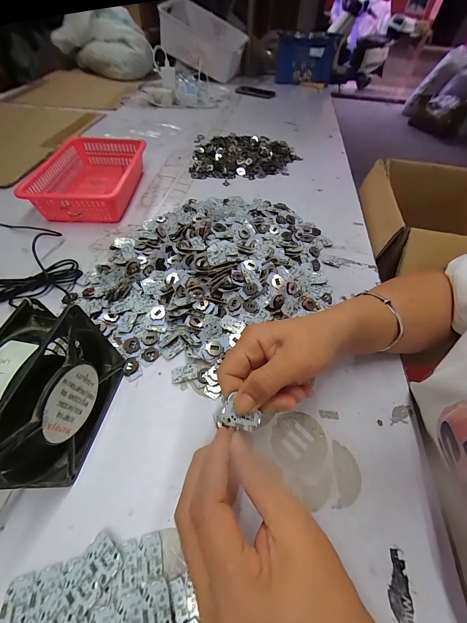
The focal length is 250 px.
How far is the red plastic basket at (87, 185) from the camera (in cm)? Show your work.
Edges: (16, 187), (137, 186)
Physical span ≈ 24.7 cm
Span in the image = √((137 − 16)² + (187 − 186)²) = 121 px
Distance = focal length × physical span / span in the image = 250 × 24.7 / 121 = 51.0 cm
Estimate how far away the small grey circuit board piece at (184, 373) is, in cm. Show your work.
Edges: (171, 377), (198, 370)
Physical span ≈ 3.2 cm
Span in the image = √((198 − 171)² + (377 − 370)²) = 28 px
Distance = focal length × physical span / span in the image = 250 × 3.2 / 28 = 28.6 cm
